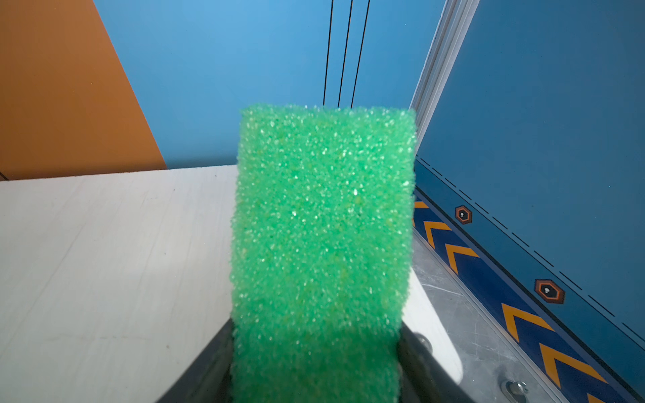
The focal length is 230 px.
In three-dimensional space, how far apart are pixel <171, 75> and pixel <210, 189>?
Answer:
Estimated: 246 mm.
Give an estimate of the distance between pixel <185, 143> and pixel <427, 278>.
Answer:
Approximately 594 mm.
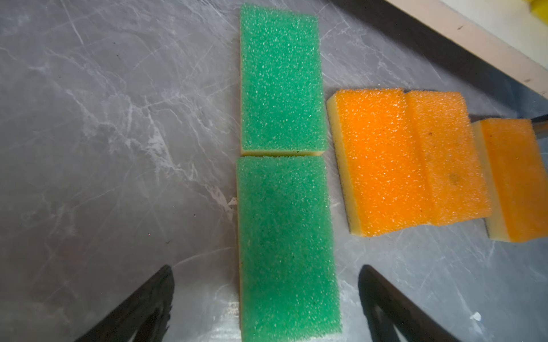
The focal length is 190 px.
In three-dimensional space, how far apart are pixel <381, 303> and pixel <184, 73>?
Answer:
Estimated: 187 mm.
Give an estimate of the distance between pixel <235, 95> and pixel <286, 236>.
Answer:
Approximately 115 mm.
